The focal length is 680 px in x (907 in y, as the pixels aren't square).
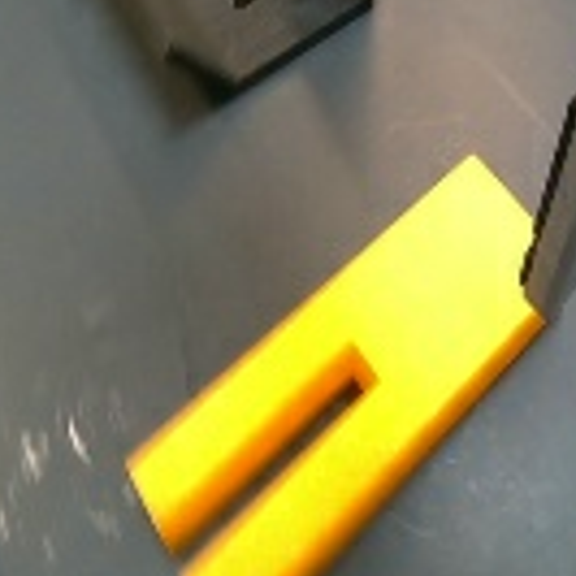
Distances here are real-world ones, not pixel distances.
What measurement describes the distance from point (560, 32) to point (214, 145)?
0.548 feet

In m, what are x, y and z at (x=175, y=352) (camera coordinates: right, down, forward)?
(-0.040, 0.017, 0.252)

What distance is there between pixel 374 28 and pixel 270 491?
0.174 m

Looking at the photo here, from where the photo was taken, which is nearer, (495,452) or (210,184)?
(495,452)

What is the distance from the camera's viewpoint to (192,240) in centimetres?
27.3

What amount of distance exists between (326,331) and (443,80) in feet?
0.401

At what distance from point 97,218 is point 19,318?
0.136 feet

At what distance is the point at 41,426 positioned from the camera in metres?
0.245

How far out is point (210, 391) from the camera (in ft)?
0.804

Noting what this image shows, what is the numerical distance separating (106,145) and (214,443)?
128 mm

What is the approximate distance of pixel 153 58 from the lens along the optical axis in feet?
1.038

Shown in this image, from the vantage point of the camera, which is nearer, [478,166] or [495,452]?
[495,452]

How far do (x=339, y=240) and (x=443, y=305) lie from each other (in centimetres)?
5.4

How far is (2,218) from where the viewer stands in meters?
0.284

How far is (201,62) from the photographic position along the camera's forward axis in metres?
0.280

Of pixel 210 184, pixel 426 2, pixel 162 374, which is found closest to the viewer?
pixel 162 374

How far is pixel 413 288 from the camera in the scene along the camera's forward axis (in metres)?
0.233

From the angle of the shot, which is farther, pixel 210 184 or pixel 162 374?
pixel 210 184

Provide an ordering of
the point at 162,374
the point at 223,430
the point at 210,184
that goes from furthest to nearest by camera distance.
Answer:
the point at 210,184 → the point at 162,374 → the point at 223,430

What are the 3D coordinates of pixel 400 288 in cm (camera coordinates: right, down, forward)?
(3.9, 0.0, 23.3)

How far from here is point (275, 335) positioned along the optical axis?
0.229m

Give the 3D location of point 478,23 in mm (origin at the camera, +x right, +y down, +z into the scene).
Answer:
(91, -95, 313)

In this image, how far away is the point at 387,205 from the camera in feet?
0.896
